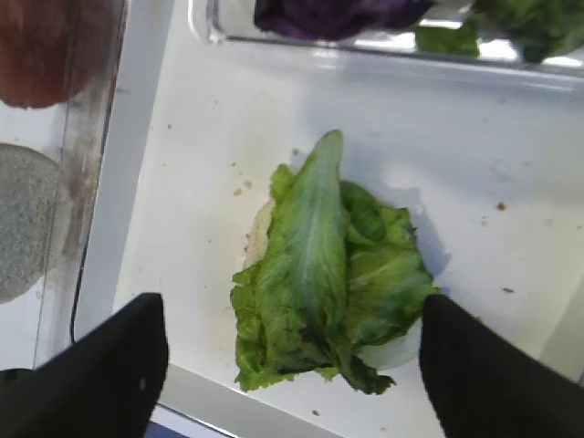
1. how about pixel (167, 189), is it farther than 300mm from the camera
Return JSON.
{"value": false}
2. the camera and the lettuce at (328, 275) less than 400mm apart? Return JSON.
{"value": true}
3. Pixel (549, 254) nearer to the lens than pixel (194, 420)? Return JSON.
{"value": true}
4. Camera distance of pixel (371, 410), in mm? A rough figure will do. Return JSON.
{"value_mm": 255}
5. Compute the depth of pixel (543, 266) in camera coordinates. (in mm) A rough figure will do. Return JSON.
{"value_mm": 216}
